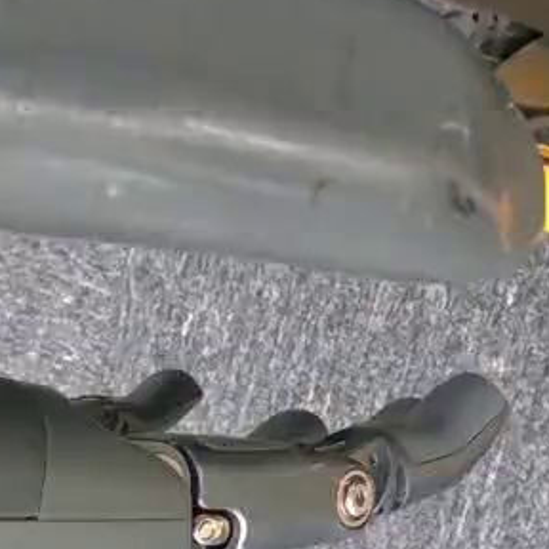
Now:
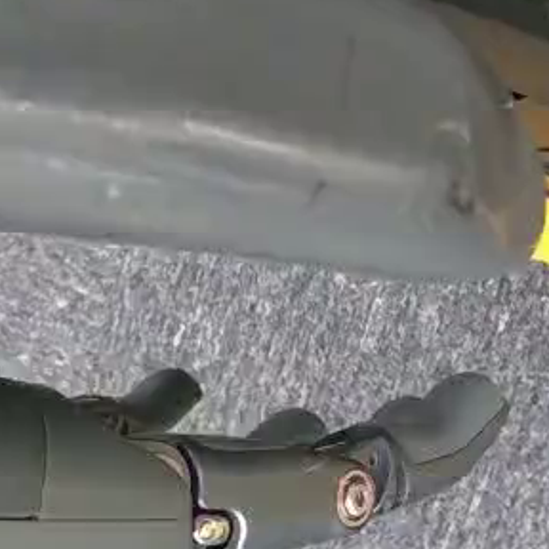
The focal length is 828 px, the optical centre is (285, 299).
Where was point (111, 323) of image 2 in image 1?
[118, 316]
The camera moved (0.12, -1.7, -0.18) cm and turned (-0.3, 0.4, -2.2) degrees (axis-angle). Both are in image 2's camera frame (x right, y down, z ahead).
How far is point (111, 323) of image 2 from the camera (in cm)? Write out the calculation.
In image 1: (118, 316)
Lens distortion: small
Corrected for the turn = (118, 316) rotated by (0.3, -0.4, 2.2) degrees = (112, 305)
Parallax in y = 305 - 323 = -18 px
Pixels from centre = 305 - 299 = 6 px
Depth = (focal length * move down - pixels from centre * move ahead) / parallax = (828 * (-1.7) - 6 * (-0.18)) / (-18) = (-1407.6 - (-1.08)) / (-18) = -1406.52 / (-18) = 78.1 cm
